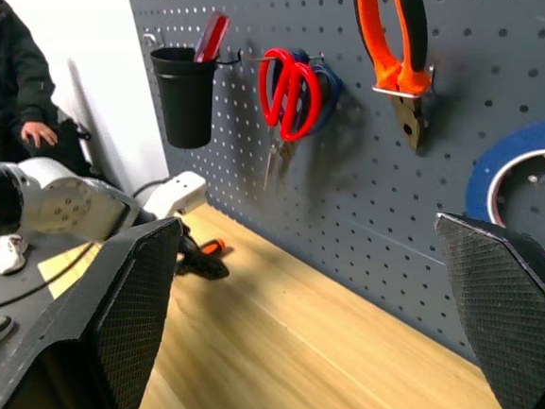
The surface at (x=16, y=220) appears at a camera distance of 12 inches.
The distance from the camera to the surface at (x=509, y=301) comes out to 3 inches.
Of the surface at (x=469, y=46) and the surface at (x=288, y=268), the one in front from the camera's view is the surface at (x=469, y=46).
